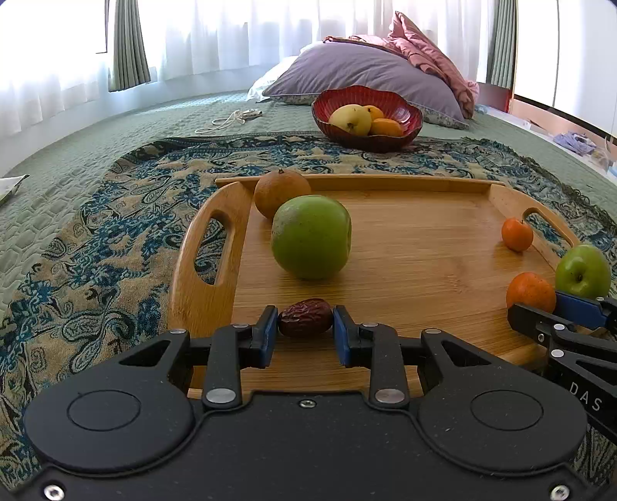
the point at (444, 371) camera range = 6.6 cm
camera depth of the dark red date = 14.6 cm
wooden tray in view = true
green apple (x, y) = (311, 236)
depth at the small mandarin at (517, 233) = 22.1 cm
